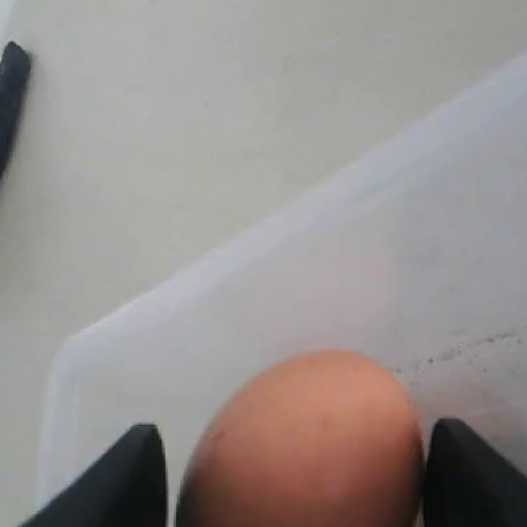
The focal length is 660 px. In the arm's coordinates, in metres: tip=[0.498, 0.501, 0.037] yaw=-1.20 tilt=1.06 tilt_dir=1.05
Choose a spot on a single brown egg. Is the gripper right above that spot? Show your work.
Single brown egg: at (300, 490)
Spot straight below the gripper: (291, 468)
Error right in the picture ≈ 0.015 m
Error up in the picture ≈ -0.006 m
Picture right, in the arm's axes = (cos(yaw), sin(yaw)) = (cos(-1.20), sin(-1.20)) = (0.362, -0.932)
Picture up, in the arm's axes = (-sin(yaw), cos(yaw)) = (0.932, 0.362)
Move = error right * picture right + error up * picture up = 0.015 * (0.362, -0.932) + (-0.006) * (0.932, 0.362) = (0.000, -0.016) m
Goal = tip + move = (0.498, 0.501) + (0.000, -0.016) = (0.498, 0.485) m
Distance to move = sqrt(0.000^2 + (-0.016)^2) = 0.016 m
Lined up (within 0.02 m)? 0.016 < 0.02, so yes
